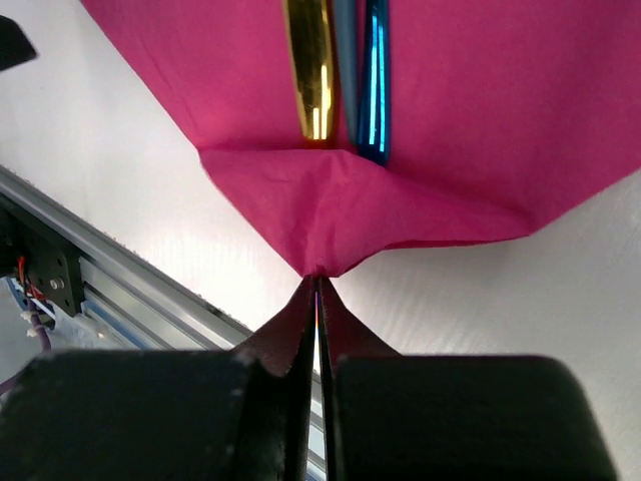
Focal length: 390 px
**Depth ordering question: the thin magenta paper napkin at (501,110) in front of the worktop at (110,160) relative to the camera? Write 1 for yes and 0 for no.**
1

**Depth ordering question: the spot at pixel (504,225) in front of the spot at pixel (234,222) relative to the camera? Write 1 for yes and 0 for no.**
1

**Depth ordering question: the slim plastic utensils at (308,70) in front of the spot at pixel (45,100) relative to the camera? Write 1 for yes and 0 for no.**
1

**Depth ordering question: the spot at pixel (596,93) in front of the spot at pixel (608,395) relative to the camera? Write 1 for yes and 0 for no.**
1

**Quick one: depth of the spot at pixel (399,16)? Report lengths in meters.**
0.120

**Where along the depth axis is the spot at pixel (606,168), counting from the camera? Report lengths in meters.**
0.104

**Distance from the thin magenta paper napkin at (501,110) to the slim plastic utensils at (308,70)? Report lengths in meters.**
0.064

**I'm wondering how far the spot at pixel (45,100) is from the worktop at (110,160). Report lengths in meters.**
0.070

